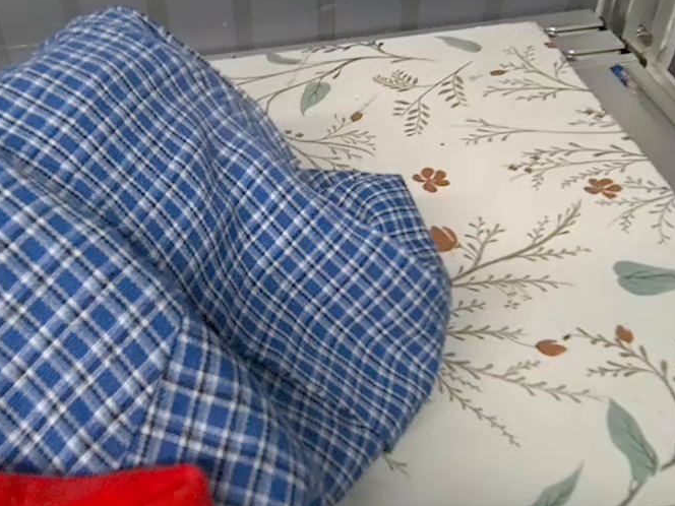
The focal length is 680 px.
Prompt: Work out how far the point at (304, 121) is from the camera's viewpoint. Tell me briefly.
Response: It's 37.6 centimeters away.

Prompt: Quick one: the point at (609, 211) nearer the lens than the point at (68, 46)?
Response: nope

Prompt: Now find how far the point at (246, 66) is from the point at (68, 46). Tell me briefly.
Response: ~25.6 centimeters

